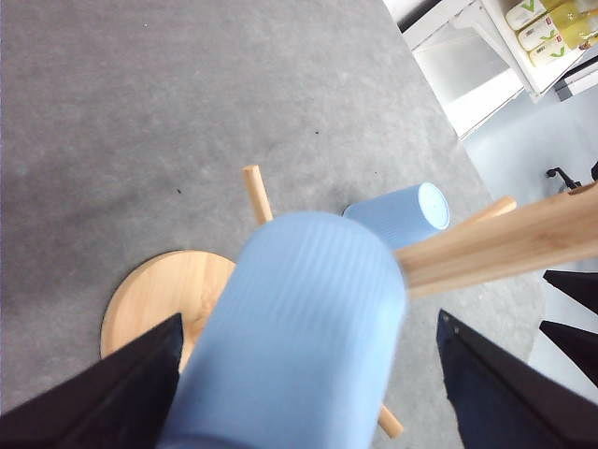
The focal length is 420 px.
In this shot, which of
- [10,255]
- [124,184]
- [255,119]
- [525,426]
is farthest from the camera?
[255,119]

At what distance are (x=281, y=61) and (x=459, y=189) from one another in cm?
39.3

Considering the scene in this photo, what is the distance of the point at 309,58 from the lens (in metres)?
0.61

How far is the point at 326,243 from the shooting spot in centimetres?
13.8

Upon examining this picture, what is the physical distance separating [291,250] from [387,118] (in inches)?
23.41

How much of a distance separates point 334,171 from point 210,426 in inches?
18.85

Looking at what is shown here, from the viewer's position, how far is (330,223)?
0.15 meters

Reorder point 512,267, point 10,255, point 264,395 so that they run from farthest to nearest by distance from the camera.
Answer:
point 10,255
point 512,267
point 264,395

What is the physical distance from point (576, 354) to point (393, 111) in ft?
1.53

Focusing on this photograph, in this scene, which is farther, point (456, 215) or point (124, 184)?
point (456, 215)

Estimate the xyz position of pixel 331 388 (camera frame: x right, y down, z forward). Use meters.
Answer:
(0.005, 0.041, 0.107)

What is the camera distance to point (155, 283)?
0.35m

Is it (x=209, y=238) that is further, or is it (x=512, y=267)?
(x=209, y=238)

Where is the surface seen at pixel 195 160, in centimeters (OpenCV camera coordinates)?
(-11.6, -6.4, 42.9)

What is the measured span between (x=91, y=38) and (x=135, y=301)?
253 millimetres

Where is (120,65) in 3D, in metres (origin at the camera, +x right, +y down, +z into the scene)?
(-0.183, -0.152, 0.410)

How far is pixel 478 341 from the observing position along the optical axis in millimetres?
105

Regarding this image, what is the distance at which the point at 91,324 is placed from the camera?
0.32 m

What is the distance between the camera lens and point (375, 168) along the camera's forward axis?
61.9 centimetres

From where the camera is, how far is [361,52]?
707 mm

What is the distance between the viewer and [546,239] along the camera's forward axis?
0.15 metres

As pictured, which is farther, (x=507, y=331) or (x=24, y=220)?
(x=507, y=331)

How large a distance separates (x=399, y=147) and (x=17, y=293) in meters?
0.55
